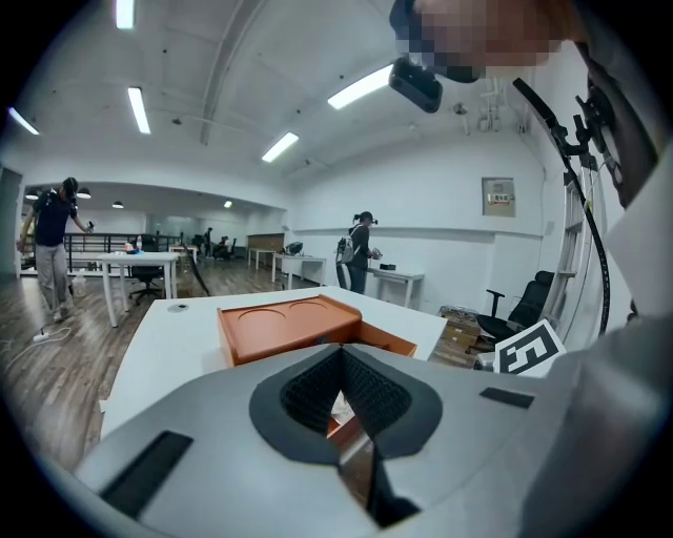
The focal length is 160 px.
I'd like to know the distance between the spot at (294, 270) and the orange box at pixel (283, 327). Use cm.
466.5 cm
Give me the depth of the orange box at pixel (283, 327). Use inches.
9.2 in
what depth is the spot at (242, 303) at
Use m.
0.473 m
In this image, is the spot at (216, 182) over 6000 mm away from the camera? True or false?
false
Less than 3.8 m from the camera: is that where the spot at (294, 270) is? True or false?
false
